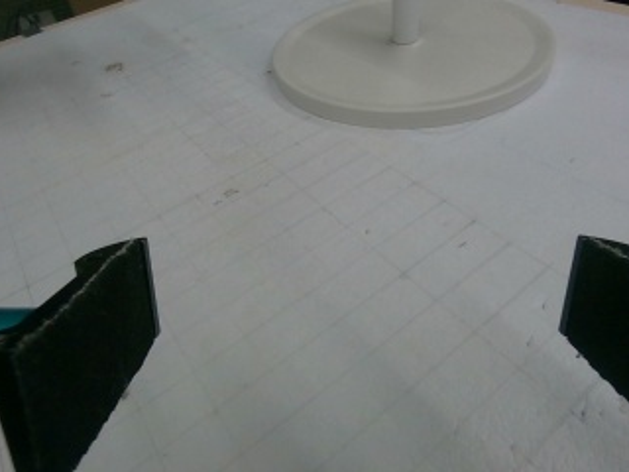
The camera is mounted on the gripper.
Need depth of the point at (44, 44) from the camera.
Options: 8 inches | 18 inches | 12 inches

18 inches

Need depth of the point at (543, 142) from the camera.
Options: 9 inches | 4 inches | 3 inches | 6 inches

9 inches

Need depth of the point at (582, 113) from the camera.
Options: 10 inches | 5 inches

10 inches

